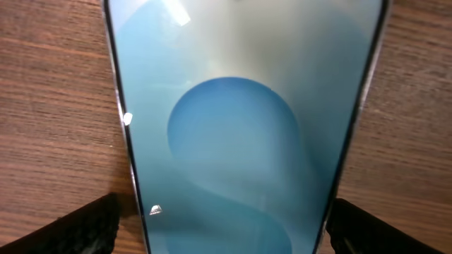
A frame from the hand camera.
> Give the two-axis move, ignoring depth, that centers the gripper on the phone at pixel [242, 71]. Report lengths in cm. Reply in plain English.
0.6 centimeters right and 5.7 centimeters up, then it's aligned.
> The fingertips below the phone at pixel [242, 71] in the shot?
Yes.
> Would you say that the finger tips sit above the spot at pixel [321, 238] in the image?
Yes.
